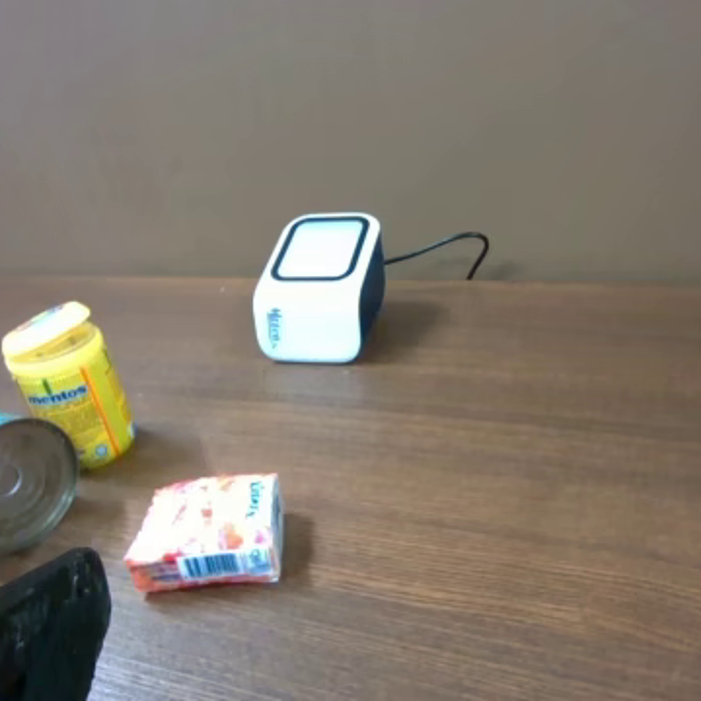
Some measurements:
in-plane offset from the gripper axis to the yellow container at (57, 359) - 9 inches left and 4 inches down
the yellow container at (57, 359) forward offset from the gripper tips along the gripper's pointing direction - 11 inches
